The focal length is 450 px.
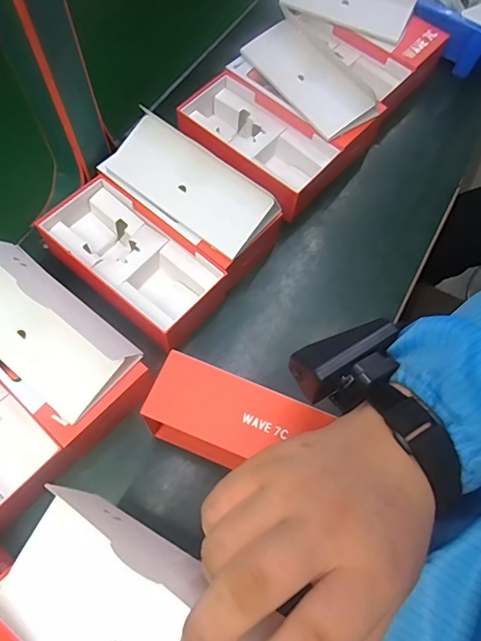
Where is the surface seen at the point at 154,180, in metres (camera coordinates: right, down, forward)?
(-0.087, -0.141, 0.455)

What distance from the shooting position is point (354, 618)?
0.581ft

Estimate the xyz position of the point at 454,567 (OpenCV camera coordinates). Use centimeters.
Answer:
(12.2, 14.0, 25.7)

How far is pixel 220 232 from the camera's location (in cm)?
44.0

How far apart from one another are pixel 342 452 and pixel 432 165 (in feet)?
1.610

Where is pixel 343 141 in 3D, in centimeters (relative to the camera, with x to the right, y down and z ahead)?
(11.9, -20.5, 51.8)

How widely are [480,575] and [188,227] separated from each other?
14.06 inches

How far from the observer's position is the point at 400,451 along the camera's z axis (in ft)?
0.803

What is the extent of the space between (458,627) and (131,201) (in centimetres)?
43.2

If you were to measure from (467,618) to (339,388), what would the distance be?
0.450 feet

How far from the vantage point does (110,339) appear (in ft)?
1.225

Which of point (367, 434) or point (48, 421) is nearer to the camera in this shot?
point (367, 434)

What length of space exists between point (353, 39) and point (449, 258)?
50.8 centimetres

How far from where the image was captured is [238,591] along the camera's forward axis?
17.5 cm

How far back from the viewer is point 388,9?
59.7 cm

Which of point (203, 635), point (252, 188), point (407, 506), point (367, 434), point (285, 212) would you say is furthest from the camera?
point (285, 212)

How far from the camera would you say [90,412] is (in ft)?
1.191

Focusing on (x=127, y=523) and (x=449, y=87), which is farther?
(x=449, y=87)

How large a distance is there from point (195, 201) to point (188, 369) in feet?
0.597

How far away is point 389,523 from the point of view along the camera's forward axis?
8.18 inches

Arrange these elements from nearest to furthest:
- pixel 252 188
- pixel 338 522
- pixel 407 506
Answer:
pixel 338 522, pixel 407 506, pixel 252 188

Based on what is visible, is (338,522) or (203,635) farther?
(338,522)

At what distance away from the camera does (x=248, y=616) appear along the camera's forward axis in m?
0.172
